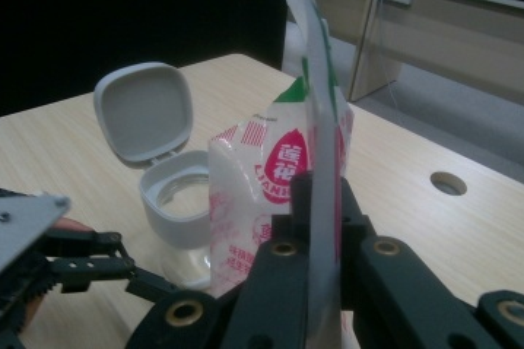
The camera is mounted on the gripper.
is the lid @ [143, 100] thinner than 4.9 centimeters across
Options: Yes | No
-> No
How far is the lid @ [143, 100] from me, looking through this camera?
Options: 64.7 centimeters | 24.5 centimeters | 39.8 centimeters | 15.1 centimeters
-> 24.5 centimeters
